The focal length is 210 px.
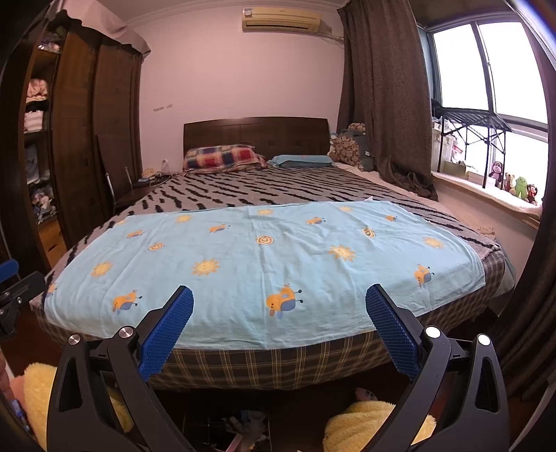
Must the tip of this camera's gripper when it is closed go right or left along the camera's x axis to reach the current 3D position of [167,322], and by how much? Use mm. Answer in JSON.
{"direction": "left", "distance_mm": 51}

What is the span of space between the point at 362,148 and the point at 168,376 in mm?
1948

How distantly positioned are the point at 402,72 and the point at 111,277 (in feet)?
5.870

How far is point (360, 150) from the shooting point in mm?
1691

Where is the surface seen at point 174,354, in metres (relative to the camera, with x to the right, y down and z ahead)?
(-0.166, 0.203, 0.275)

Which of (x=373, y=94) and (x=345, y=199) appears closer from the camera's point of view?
(x=345, y=199)

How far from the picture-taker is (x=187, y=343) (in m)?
0.279

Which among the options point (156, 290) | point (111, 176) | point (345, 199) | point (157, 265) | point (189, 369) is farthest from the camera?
point (111, 176)

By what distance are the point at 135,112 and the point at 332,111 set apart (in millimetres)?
2137

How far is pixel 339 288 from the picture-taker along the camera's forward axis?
34.3 cm

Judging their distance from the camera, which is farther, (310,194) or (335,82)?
(335,82)

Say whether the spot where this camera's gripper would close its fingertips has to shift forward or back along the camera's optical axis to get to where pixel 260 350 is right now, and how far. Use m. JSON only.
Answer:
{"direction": "forward", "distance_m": 0.159}

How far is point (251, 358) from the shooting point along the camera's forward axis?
0.289 m

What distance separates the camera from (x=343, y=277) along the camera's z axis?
1.198 feet

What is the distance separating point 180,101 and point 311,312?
230.0 cm

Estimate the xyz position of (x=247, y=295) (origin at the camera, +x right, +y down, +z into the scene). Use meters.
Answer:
(-0.048, 0.108, 0.339)

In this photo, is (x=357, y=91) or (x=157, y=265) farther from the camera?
(x=357, y=91)

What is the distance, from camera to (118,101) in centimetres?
132.3

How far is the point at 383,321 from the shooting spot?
0.282 feet

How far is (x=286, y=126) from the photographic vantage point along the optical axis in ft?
6.466

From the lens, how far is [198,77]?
169.3 cm

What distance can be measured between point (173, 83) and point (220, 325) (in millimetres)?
2382

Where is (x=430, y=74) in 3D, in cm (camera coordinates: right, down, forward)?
(135.0, -136.2, 114.5)

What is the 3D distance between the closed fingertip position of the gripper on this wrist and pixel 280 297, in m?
0.219

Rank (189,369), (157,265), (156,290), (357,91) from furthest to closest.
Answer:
1. (357,91)
2. (157,265)
3. (156,290)
4. (189,369)

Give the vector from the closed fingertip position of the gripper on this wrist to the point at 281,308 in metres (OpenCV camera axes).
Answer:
(0.005, 0.087, 0.189)

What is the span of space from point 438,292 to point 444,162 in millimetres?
1422
